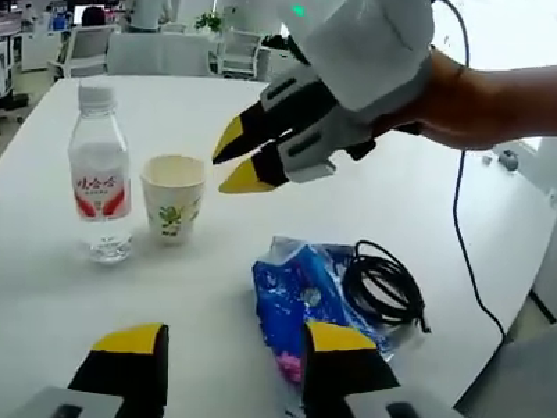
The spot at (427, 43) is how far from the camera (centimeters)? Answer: Roughly 11.1cm.
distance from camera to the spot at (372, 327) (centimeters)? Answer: Roughly 26.7cm.
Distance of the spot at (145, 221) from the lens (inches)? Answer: Roughly 12.7in.
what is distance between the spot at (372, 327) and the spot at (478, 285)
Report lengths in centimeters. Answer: Roughly 25.7cm.
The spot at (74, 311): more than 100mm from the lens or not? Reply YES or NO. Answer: YES.
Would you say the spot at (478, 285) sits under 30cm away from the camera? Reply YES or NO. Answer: NO.
